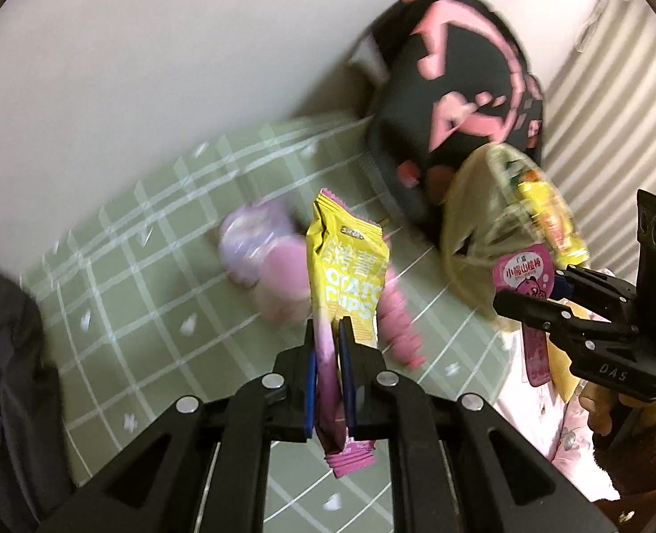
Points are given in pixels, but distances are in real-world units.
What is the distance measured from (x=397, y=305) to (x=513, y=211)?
0.509 feet

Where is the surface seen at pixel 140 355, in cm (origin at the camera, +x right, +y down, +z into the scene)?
(-16.0, 7.6, 18.5)

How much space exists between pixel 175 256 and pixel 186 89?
157mm

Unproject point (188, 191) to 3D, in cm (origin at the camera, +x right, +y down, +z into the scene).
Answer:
(-13.4, -7.2, 23.4)

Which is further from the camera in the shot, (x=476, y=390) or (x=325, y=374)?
(x=476, y=390)

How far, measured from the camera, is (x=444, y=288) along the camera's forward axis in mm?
323

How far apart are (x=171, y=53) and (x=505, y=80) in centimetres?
43.4

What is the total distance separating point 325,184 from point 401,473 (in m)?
0.265

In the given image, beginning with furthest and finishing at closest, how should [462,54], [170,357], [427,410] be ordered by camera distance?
[462,54], [170,357], [427,410]

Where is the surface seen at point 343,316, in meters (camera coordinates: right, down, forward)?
(0.007, 0.021, 0.113)

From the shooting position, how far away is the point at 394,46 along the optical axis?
0.763 ft

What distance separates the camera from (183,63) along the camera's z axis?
15.7cm

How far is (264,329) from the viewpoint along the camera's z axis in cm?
23.6

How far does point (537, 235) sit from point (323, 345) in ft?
0.829

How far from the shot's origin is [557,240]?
0.255 metres

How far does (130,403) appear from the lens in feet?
0.528

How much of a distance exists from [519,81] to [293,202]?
0.463 m

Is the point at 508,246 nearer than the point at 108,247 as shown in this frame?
No

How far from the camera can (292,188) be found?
0.264 metres

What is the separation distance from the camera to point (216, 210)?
24.9cm

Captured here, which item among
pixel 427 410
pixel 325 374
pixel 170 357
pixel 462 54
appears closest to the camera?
pixel 427 410

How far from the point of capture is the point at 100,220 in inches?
7.84

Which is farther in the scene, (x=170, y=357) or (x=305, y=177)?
(x=305, y=177)
